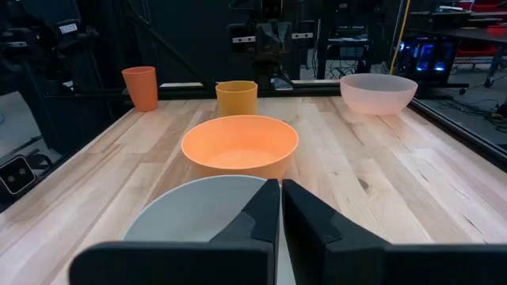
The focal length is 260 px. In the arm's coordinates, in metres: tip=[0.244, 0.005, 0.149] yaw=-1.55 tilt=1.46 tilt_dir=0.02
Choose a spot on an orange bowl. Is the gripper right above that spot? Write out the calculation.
Orange bowl: at (243, 145)
Where the gripper would land: below the image
Error right in the image ≈ -0.036 m
Error up in the image ≈ 0.315 m
Image right, in the arm's axes = (cos(yaw), sin(yaw)) = (cos(-1.55), sin(-1.55)) = (0.021, -1.000)
Image up, in the arm's axes = (-sin(yaw), cos(yaw)) = (1.000, 0.021)
Move = error right × image right + error up × image up = -0.036 × (0.021, -1.000) + 0.315 × (1.000, 0.021) = (0.314, 0.043) m
Goal = tip + move = (0.244, 0.005) + (0.314, 0.043) = (0.558, 0.048) m
Distance to move = √(0.314² + 0.043²) = 0.317 m
Lined up (within 0.02 m)? 0.317 ≥ 0.02, so no
